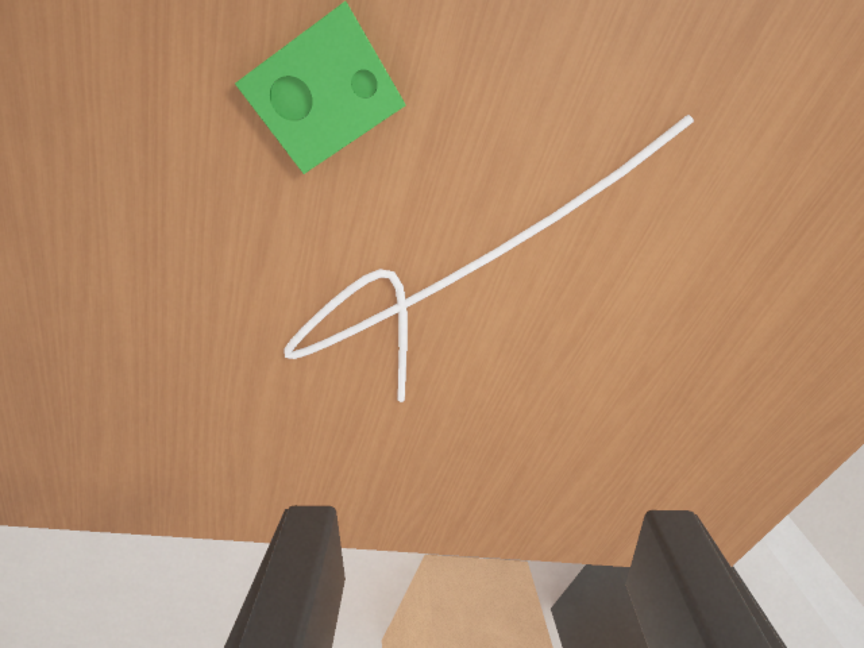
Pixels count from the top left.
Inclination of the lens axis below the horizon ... 56°
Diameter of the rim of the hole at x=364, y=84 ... 1.3 centimetres
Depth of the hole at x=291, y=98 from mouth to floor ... 0.5 centimetres
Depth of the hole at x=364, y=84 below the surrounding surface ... 0.4 centimetres
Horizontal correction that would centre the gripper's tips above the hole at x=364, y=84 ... 6.7 centimetres
